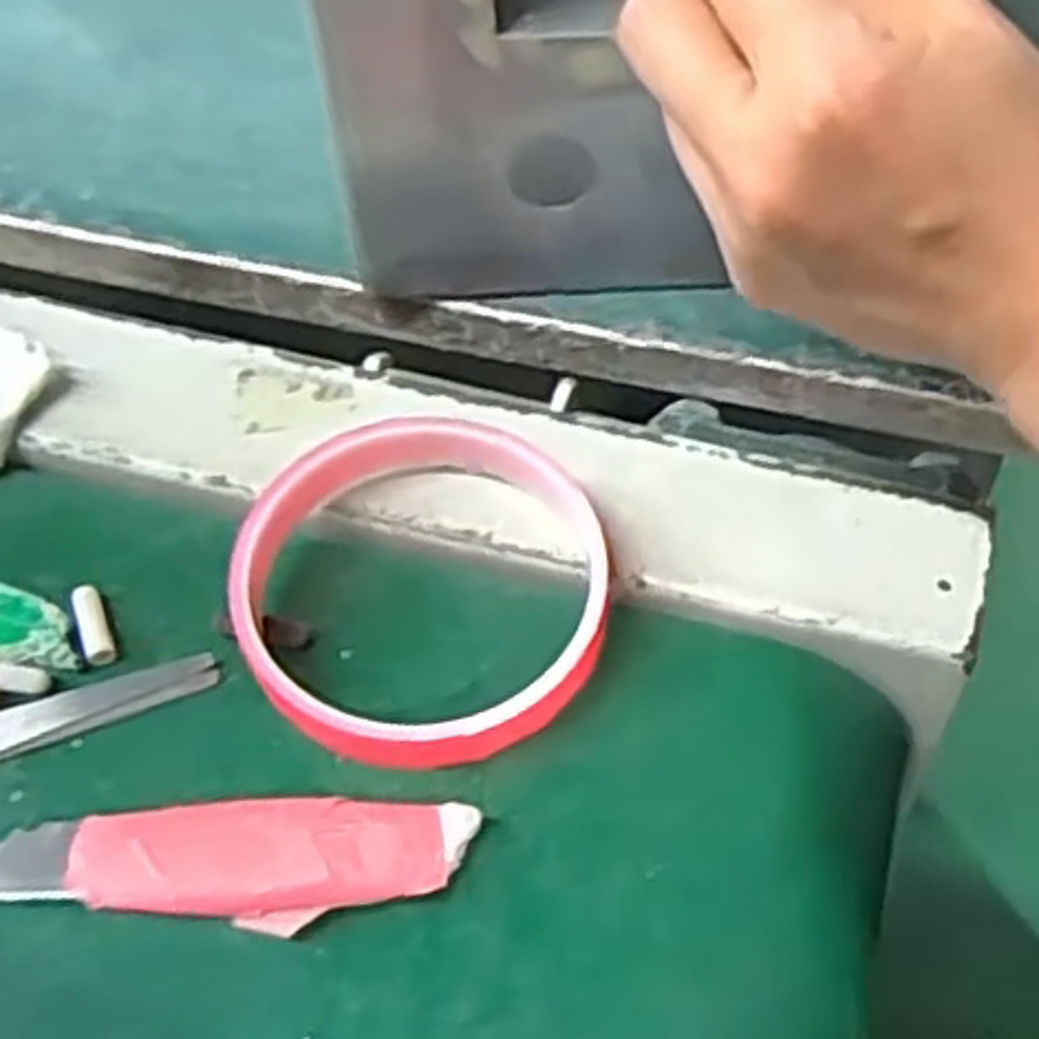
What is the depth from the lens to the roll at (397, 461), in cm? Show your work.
Opposite edges: (227, 592), (613, 592)
True size across the view ≈ 9.1 cm
Size in pixels = 613 − 227 = 386 px
Focal length ≈ 1270 px
Depth = focal length × true size / size in pixels = 1270 × 9.1 / 386 = 29.9 cm
